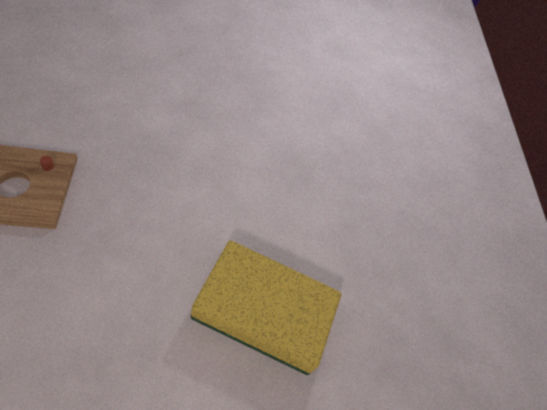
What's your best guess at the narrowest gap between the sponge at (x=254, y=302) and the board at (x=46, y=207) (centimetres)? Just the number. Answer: 13.3
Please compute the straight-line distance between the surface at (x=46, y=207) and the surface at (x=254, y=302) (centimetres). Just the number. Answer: 19.0
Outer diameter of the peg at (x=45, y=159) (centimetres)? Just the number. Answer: 1.0
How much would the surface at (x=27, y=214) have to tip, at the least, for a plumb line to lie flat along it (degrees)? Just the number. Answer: 90
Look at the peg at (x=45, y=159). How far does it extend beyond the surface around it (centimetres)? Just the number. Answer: 0.9
